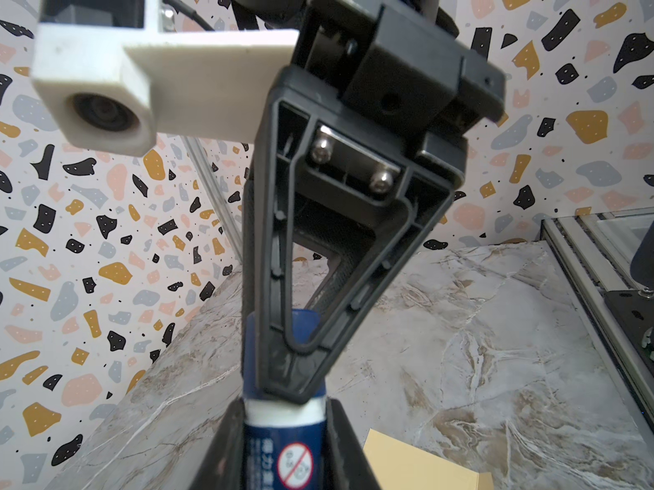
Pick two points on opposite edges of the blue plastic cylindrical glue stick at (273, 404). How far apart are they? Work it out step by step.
Real span: about 2.3 cm
Endpoints: (244, 404), (325, 404)
Span in pixels = 325 - 244 = 81 px
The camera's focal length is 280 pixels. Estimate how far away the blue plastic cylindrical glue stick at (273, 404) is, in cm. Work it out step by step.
Distance = focal length * real span / span in pixels = 280 * 2.3 / 81 = 8.0 cm
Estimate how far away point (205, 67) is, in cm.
9.2
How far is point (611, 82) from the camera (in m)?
0.41
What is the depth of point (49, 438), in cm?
45.9
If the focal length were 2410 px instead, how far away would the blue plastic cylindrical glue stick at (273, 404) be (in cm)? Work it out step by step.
Distance = focal length * real span / span in pixels = 2410 * 2.3 / 81 = 68.4 cm
